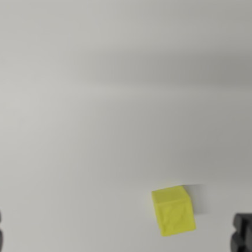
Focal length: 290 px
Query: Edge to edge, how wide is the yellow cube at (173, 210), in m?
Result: 0.06
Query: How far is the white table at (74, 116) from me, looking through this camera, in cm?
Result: 47
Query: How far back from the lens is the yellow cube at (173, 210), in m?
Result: 0.45
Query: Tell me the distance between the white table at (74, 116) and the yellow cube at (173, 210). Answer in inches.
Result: 8
